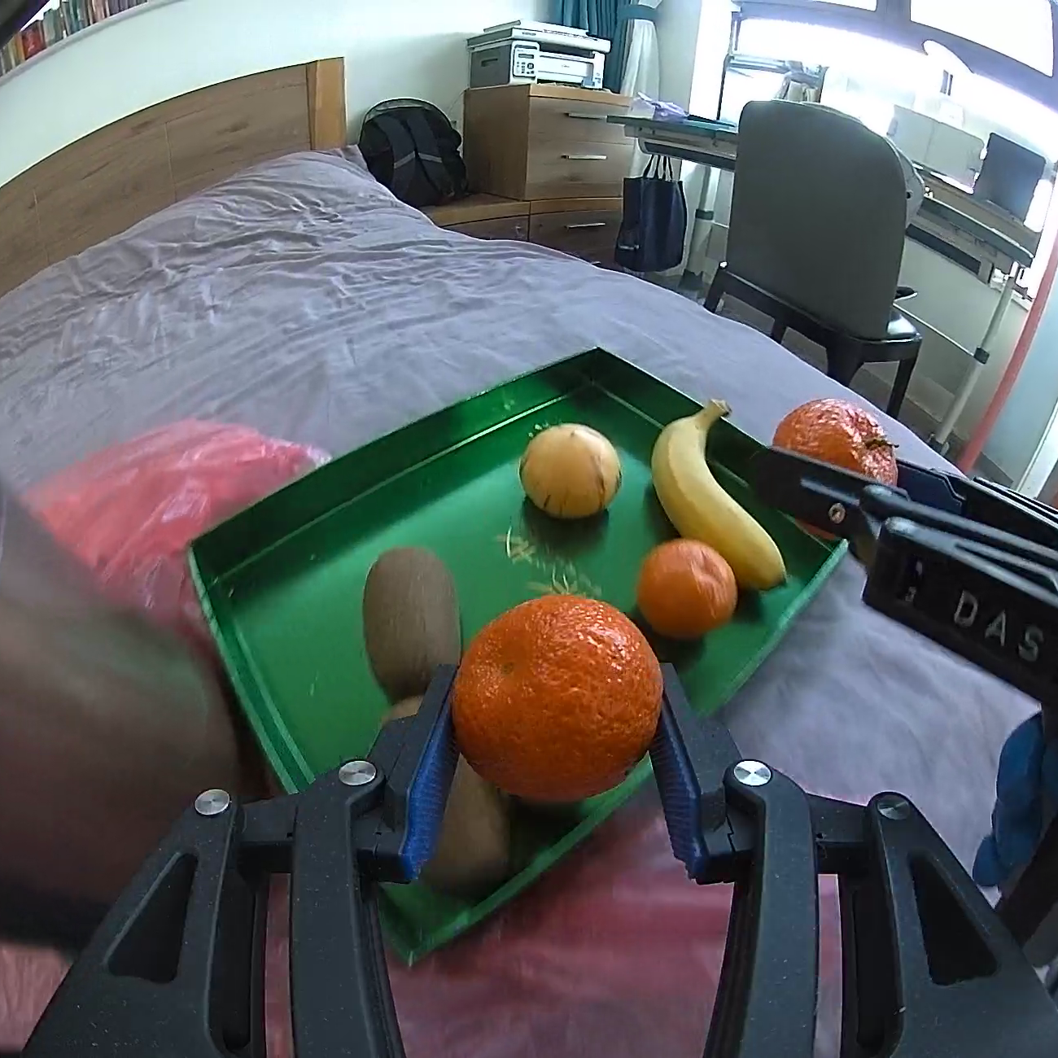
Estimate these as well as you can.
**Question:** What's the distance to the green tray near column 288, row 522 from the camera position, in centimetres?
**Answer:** 24.5 centimetres

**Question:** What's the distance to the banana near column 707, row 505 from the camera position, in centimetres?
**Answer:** 24.2 centimetres

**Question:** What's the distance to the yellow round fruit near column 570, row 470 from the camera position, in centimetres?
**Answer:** 24.7 centimetres

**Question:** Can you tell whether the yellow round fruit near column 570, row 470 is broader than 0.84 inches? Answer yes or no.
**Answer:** Yes

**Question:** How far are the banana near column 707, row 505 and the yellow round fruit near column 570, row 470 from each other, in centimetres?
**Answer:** 7.1 centimetres

